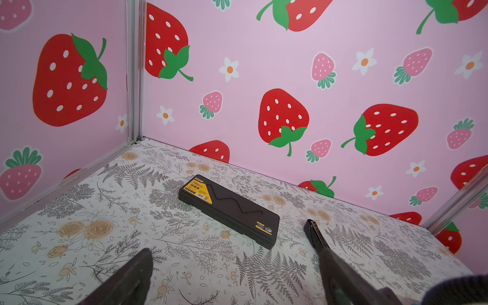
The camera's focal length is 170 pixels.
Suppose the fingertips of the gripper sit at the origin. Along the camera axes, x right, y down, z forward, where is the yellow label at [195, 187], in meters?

(-0.103, 0.015, 0.335)

